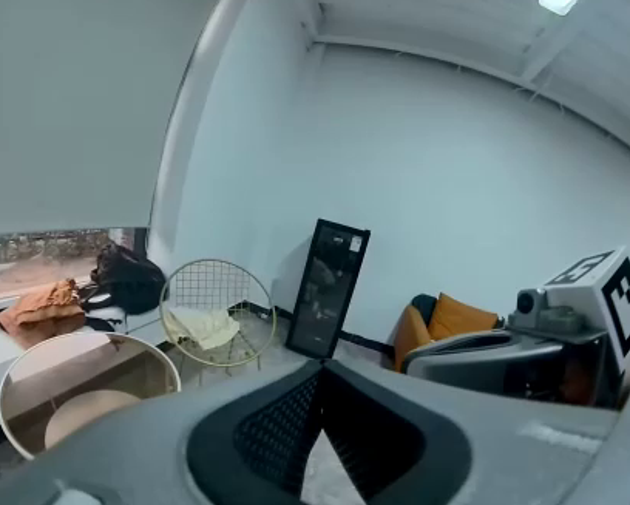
Between the point at (397, 405) and the point at (470, 111), the more distant from the lens is the point at (470, 111).
Measured from the camera, the point at (127, 297) is 1.0 metres away.
The direct distance between the point at (335, 71) and the point at (155, 266) works out to 2.2 metres.
From the look of it, the point at (487, 158) is 1.6 metres from the camera.
The actual distance between the point at (487, 158) and the point at (284, 51) is close to 1.9 metres.
From the look of it, the point at (284, 51) is 1.5 metres from the camera.
The point at (127, 297) and the point at (470, 111) are 2.8 metres apart.
From the viewpoint of this photo, the point at (155, 266) is 1.2 metres away.
